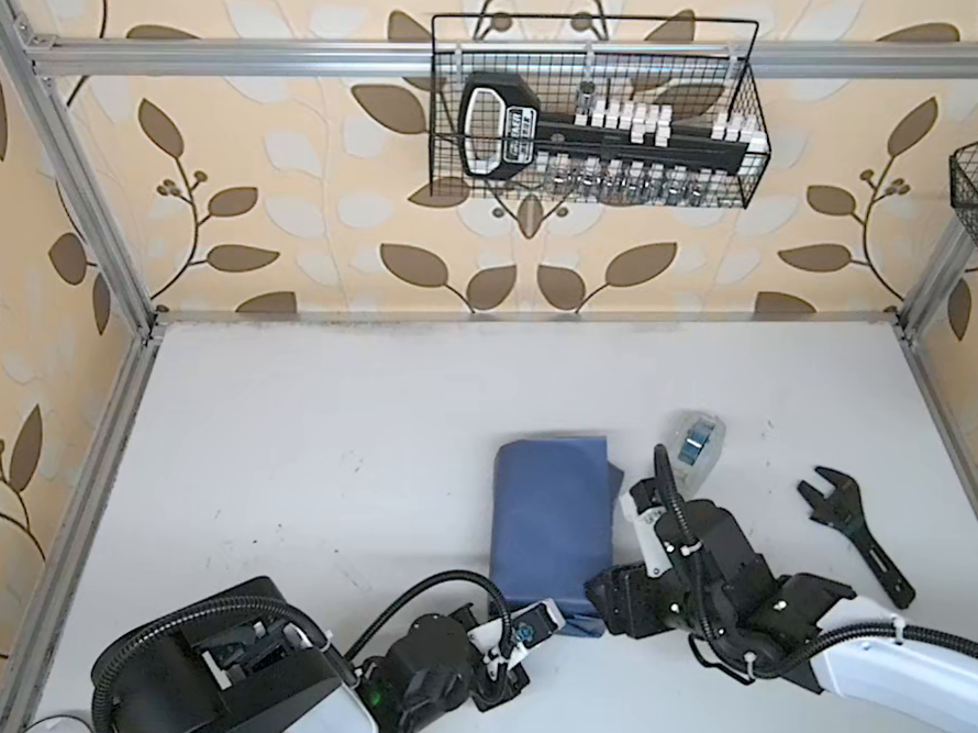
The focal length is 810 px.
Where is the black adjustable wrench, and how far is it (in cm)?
(840, 509), 100.7 cm
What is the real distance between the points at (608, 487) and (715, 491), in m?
0.188
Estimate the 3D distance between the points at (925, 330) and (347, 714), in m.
1.064
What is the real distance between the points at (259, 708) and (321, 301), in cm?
84.3
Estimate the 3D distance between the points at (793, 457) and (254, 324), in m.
0.796
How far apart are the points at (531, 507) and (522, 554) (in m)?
0.062
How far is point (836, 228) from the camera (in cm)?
113.1
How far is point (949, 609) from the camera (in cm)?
93.4
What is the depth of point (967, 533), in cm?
99.7
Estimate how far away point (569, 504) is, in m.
0.943
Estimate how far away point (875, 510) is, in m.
1.010
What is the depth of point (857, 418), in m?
1.110
